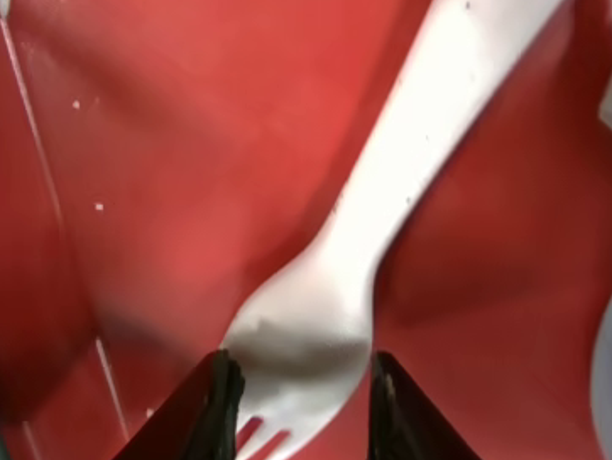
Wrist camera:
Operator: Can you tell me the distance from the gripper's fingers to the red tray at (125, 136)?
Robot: roughly 52 millimetres
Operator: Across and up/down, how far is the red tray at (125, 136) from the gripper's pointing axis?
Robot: left 30 millimetres; up 38 millimetres
